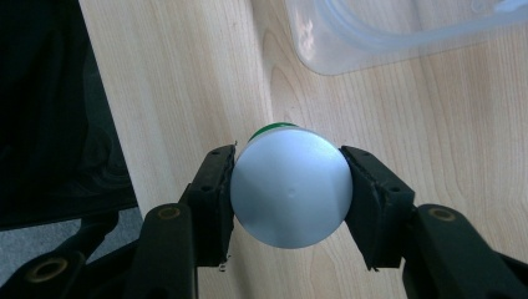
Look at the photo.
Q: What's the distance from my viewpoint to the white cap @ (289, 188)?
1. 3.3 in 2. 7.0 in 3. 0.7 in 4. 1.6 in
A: 1
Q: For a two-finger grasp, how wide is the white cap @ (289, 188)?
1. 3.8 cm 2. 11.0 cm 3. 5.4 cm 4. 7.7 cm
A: 1
